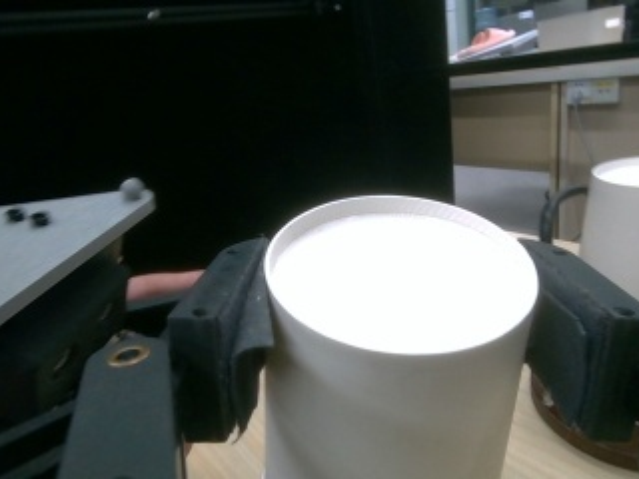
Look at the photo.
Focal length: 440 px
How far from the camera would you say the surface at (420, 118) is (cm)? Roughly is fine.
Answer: 143
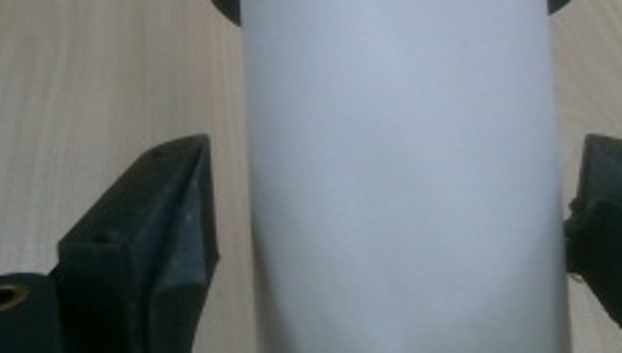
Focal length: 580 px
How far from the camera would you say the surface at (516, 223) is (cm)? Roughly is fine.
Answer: 8
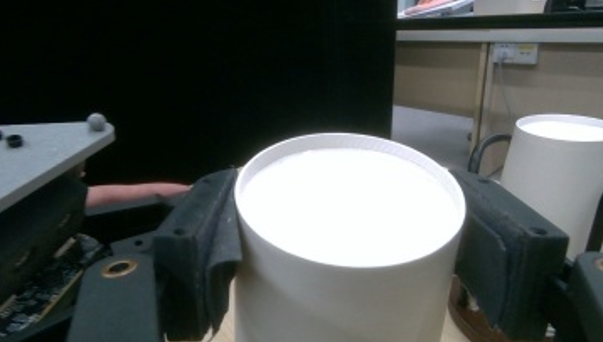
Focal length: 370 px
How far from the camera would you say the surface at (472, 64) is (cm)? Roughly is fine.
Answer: 162
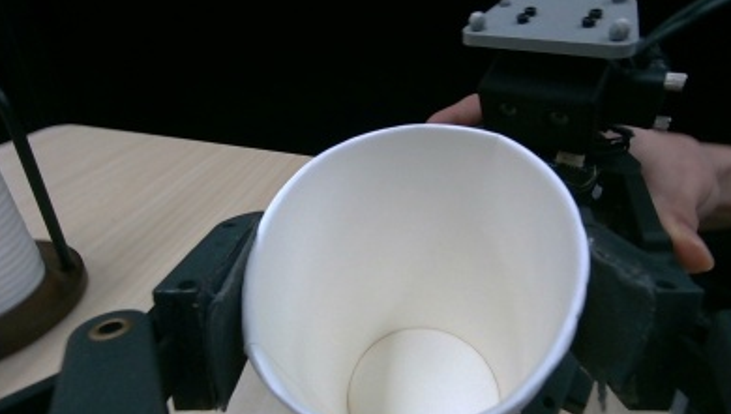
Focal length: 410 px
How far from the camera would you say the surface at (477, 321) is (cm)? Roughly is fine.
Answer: 13
